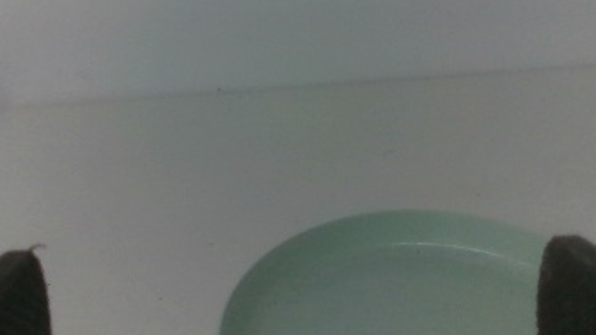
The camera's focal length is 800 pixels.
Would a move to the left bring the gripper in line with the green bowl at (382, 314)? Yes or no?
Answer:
no
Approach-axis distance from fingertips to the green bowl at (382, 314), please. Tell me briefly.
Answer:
Close to 23.3 centimetres.
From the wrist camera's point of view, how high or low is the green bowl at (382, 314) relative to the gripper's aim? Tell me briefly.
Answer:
17.1 centimetres down in the wrist view.
